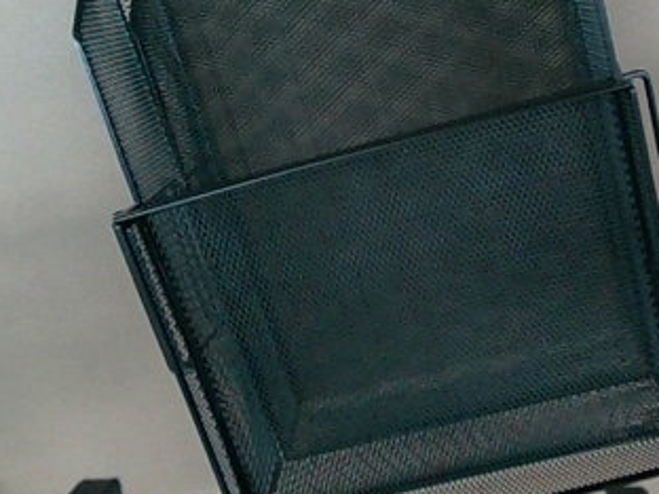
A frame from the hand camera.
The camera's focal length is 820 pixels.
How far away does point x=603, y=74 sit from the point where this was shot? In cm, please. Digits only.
39.5

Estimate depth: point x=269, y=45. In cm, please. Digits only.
51.2

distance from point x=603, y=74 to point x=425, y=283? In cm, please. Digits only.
19.8

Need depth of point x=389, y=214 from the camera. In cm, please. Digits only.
53.1

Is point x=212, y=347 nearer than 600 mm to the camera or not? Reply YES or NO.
YES

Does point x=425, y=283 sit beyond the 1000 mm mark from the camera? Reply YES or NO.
NO

